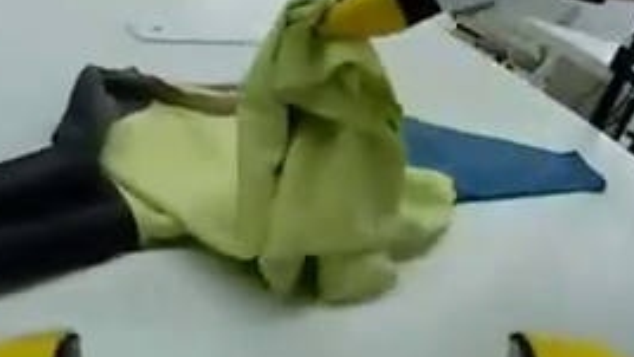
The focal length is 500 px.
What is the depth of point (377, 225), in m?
0.272
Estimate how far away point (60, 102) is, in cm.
35.9
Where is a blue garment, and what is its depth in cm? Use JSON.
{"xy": [490, 166], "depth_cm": 49.3}
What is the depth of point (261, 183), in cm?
26.6
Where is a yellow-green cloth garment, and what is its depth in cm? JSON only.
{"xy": [292, 183], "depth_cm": 26.1}
